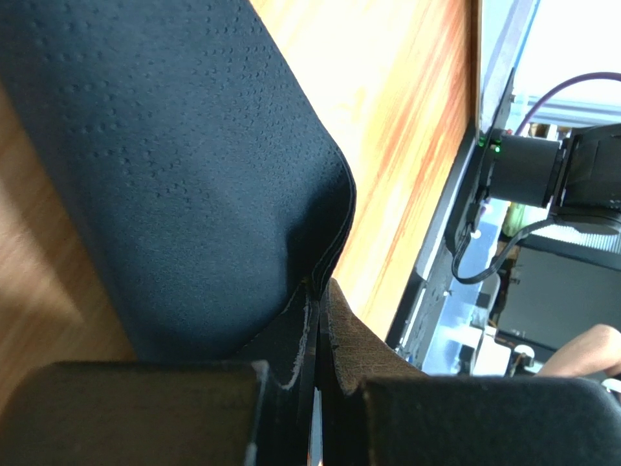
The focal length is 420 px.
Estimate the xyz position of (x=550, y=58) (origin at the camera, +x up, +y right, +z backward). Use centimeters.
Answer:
(25.4, 34.9, -59.9)

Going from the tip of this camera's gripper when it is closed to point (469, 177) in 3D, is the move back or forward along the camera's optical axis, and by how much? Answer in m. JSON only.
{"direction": "forward", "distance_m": 0.219}

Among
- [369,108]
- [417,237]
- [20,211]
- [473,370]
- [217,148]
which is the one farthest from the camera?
[473,370]

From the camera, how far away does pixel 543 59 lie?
605 mm

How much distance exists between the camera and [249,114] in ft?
0.302

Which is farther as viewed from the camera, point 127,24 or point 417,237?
point 417,237

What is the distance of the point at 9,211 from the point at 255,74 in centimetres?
5.3

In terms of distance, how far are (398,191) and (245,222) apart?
0.141 metres

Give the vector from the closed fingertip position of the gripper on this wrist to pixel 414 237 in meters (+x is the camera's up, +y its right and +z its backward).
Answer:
(0.018, 0.068, -0.134)

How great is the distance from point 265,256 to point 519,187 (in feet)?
1.118

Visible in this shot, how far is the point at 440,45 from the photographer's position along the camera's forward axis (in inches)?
8.65

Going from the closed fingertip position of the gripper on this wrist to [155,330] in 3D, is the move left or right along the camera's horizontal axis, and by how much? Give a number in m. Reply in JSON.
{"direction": "left", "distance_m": 0.036}

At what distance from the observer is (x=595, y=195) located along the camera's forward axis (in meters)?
0.326

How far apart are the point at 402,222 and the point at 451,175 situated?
118 millimetres

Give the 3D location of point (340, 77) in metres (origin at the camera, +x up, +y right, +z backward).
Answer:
(0.050, 0.010, -0.137)

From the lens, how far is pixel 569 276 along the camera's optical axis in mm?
3896

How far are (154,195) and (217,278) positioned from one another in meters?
0.026

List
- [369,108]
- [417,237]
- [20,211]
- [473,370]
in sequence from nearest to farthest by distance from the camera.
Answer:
[20,211]
[369,108]
[417,237]
[473,370]

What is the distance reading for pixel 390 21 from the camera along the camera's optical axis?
0.519 feet

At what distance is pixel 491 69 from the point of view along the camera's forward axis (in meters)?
0.336

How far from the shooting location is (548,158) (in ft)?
1.189

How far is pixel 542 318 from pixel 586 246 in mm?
831

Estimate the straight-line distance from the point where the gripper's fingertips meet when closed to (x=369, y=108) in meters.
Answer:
0.072

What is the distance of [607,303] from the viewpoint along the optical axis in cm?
372.4

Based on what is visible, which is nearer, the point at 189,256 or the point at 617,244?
the point at 189,256

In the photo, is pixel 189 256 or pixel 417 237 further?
pixel 417 237

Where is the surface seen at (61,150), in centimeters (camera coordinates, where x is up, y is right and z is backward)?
(1.2, -3.7, -6.3)
